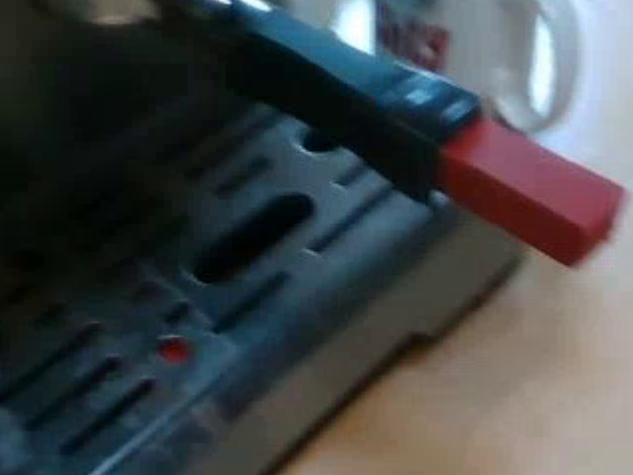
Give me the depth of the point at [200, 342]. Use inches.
Around 15.7 in.
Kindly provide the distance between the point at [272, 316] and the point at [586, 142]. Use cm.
Around 21.9 cm.
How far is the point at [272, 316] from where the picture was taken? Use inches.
Around 16.0 in.
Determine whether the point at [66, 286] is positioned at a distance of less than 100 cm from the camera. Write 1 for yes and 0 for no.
1
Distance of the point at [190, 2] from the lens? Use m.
Around 0.357 m.
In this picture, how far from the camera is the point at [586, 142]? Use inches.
Around 22.0 in.
